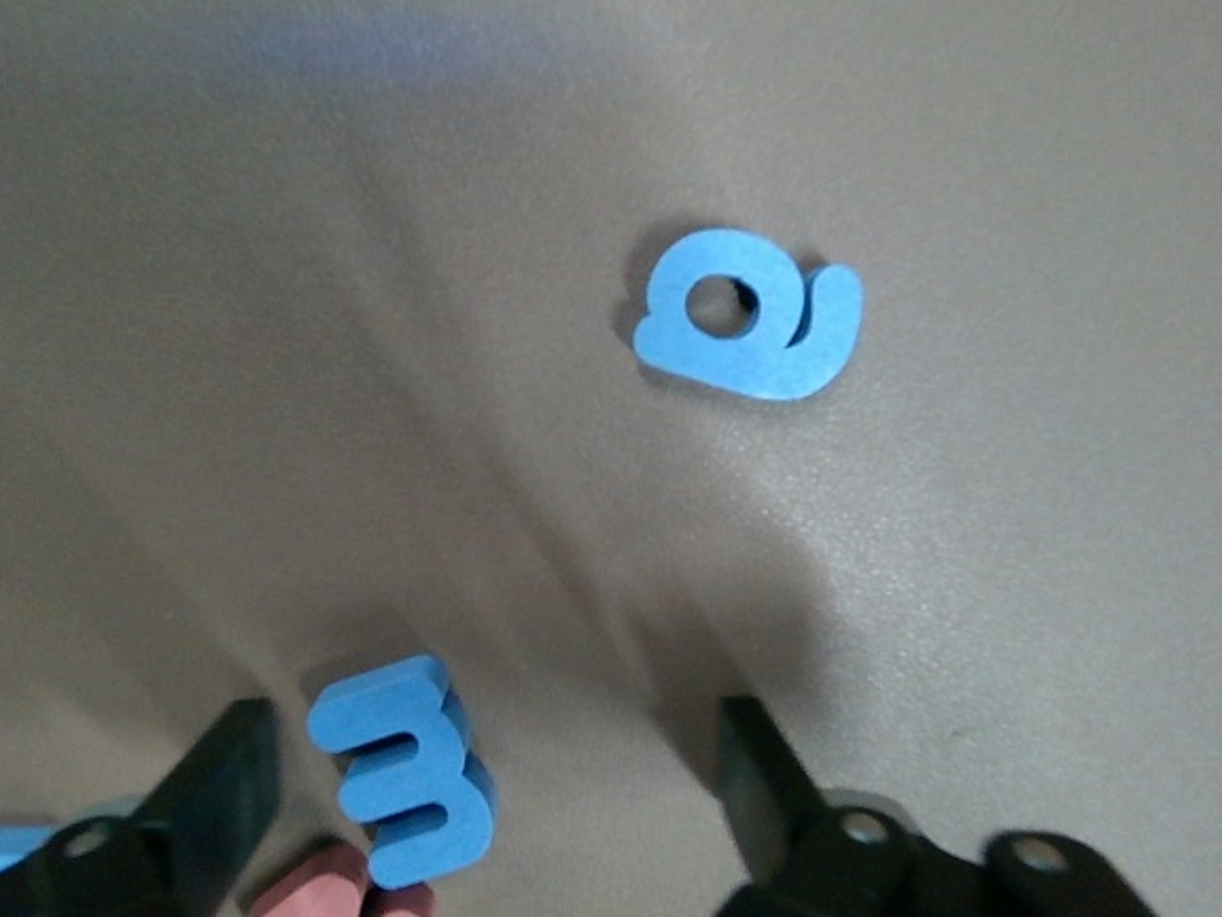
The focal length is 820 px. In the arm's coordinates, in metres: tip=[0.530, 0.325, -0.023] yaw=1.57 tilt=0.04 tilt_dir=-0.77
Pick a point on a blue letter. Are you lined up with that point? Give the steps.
Blue letter: pixel (402, 769)
Where the gripper would land: (500, 710)
Error right in the image: about -0.014 m
Error up in the image: about 0.003 m
Image right, in the arm's axes = (cos(yaw), sin(yaw)) = (cos(1.57), sin(1.57)) = (0.001, 1.000)
Image up, in the arm's axes = (-sin(yaw), cos(yaw)) = (-1.000, 0.001)
Move = error right * image right + error up * image up = -0.014 * (0.001, 1.000) + 0.003 * (-1.000, 0.001) = (-0.003, -0.014) m
Goal = tip + move = (0.530, 0.325) + (-0.003, -0.014) = (0.527, 0.311) m
Length of the move = sqrt((-0.003)^2 + (-0.014)^2) = 0.014 m
Lined up (within 0.02 m)? 0.014 < 0.02, so yes
